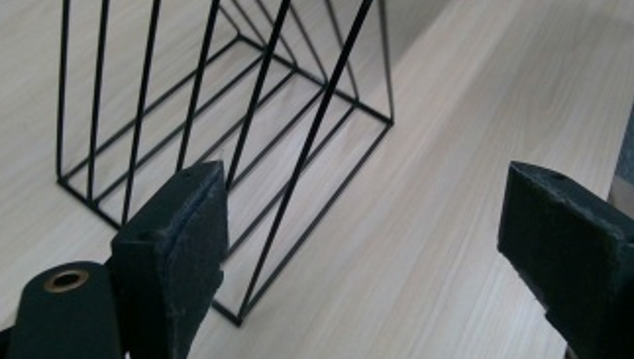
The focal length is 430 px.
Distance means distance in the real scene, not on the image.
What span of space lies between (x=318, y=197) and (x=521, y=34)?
280 mm

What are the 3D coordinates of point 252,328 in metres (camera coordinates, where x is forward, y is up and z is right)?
(0.263, -0.090, -0.039)

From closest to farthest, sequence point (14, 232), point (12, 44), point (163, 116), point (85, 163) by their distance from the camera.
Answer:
point (14, 232) < point (85, 163) < point (163, 116) < point (12, 44)

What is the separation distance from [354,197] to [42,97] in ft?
0.843

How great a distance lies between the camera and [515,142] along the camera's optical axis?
349 mm

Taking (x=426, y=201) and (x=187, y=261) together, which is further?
(x=426, y=201)

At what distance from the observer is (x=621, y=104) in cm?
38.0

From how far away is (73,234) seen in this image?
0.924ft

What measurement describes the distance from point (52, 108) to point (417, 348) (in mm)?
318

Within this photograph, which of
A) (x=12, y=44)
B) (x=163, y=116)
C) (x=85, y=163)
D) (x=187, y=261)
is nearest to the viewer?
(x=187, y=261)

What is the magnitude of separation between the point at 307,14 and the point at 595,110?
0.281m

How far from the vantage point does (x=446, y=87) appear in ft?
1.225

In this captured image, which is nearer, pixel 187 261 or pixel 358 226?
pixel 187 261

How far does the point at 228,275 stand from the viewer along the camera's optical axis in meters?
0.278

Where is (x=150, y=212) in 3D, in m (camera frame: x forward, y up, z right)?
(0.074, -0.006, -0.029)

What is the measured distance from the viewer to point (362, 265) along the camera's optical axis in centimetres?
28.7

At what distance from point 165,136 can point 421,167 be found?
198 mm

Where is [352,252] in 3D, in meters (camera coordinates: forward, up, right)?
(0.292, -0.049, 0.024)

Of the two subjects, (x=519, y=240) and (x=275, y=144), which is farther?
(x=275, y=144)

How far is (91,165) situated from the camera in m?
0.270

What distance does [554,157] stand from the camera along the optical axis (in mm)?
344

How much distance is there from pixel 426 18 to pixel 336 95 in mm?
143

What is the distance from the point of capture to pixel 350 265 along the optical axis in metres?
0.287
